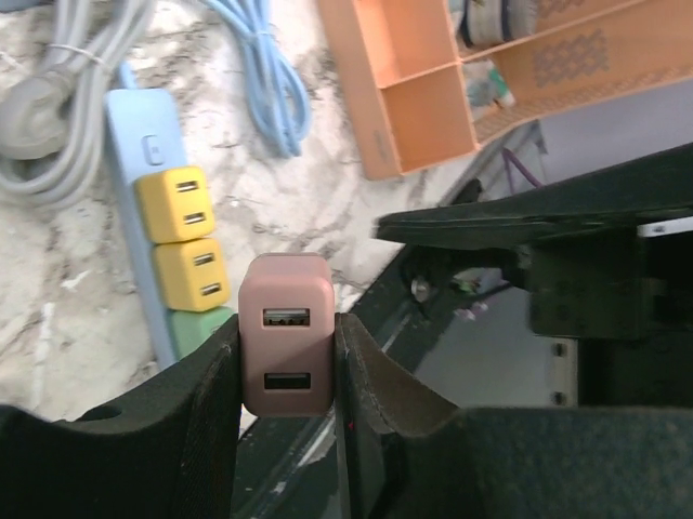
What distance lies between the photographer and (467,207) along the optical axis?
0.546 feet

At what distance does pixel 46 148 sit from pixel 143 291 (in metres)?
0.108

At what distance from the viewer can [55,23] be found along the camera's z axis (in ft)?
0.821

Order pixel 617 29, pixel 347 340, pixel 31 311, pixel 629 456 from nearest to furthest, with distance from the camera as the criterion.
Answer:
1. pixel 629 456
2. pixel 347 340
3. pixel 31 311
4. pixel 617 29

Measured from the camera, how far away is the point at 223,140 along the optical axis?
355mm

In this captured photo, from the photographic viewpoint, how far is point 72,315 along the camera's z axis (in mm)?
277

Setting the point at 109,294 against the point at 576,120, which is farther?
the point at 576,120

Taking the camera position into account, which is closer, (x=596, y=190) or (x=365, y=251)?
(x=596, y=190)

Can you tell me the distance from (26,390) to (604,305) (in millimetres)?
299

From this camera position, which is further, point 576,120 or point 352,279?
point 576,120

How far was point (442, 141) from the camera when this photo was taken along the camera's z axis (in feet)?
1.533

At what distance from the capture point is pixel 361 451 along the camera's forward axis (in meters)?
0.072

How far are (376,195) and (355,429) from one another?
0.420m

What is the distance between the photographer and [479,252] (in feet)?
1.774

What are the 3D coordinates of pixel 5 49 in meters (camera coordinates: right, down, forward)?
(-0.192, -0.119, 0.251)

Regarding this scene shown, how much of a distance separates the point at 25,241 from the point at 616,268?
296 millimetres

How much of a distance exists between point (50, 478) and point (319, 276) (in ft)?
0.297

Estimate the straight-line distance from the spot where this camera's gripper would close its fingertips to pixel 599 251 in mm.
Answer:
120

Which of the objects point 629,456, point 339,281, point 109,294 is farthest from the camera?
point 339,281

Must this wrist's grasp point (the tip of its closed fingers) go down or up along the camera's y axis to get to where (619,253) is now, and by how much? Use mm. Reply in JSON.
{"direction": "up", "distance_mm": 22}

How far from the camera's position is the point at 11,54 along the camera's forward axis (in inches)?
9.98

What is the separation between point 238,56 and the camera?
365mm

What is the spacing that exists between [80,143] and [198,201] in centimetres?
7.1

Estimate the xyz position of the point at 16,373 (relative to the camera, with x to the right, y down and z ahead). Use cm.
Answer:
(-19.0, 6.6, 25.5)

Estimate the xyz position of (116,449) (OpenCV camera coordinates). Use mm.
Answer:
(-23, 19, 45)

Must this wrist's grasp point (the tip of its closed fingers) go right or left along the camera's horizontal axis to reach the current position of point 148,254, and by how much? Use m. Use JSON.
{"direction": "left", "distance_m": 0.106}

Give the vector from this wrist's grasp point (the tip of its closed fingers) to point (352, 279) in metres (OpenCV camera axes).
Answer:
(0.023, -0.001, 0.313)
